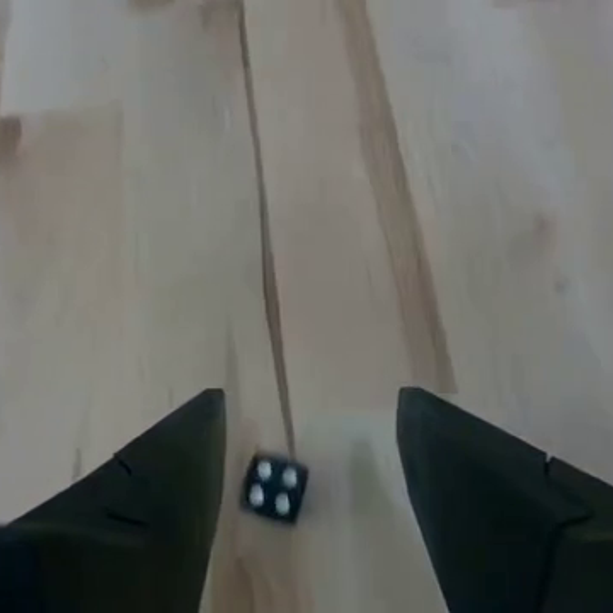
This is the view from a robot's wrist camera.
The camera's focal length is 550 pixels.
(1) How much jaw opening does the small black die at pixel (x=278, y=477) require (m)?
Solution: ~0.015 meters.
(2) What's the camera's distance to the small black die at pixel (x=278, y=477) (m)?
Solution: ~0.135 meters.
